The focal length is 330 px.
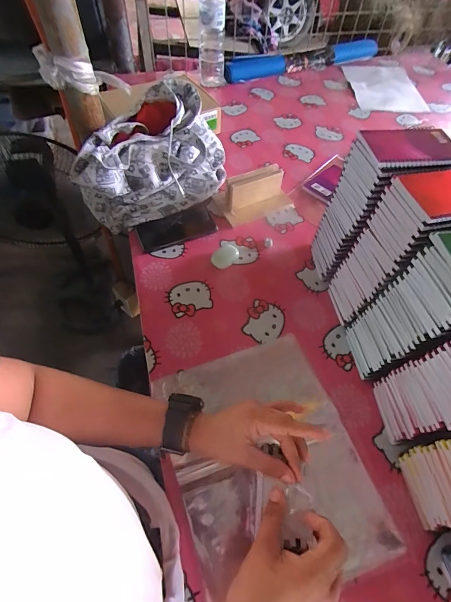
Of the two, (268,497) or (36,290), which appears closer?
(268,497)

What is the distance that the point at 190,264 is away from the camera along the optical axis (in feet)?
2.15

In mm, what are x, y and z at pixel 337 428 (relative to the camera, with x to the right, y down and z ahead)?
(170, 194, 496)

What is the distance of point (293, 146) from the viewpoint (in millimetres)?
875

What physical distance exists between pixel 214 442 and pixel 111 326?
1195mm

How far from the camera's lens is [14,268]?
1711 millimetres

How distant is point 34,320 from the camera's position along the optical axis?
4.822 ft

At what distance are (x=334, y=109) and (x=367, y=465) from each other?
98.9 centimetres

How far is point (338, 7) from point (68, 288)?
5.038ft

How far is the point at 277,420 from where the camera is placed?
329 millimetres

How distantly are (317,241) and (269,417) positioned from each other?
0.43m

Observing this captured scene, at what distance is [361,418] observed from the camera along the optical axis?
0.51m

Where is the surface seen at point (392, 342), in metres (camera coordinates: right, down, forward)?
(0.236, 0.059, 0.462)

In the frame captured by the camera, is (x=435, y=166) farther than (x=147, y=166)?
No

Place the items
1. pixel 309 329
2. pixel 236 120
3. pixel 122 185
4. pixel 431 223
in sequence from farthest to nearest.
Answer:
pixel 236 120
pixel 122 185
pixel 309 329
pixel 431 223

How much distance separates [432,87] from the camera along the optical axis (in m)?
1.14

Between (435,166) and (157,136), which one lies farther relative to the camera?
(157,136)

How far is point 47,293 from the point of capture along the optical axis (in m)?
1.54

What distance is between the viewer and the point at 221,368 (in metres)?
0.54

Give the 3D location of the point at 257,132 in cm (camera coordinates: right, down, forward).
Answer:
(8.8, -47.2, 91.5)

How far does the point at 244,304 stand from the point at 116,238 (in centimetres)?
49.5

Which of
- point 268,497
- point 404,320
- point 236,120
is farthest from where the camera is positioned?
point 236,120

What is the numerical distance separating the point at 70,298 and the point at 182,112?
1.11 meters
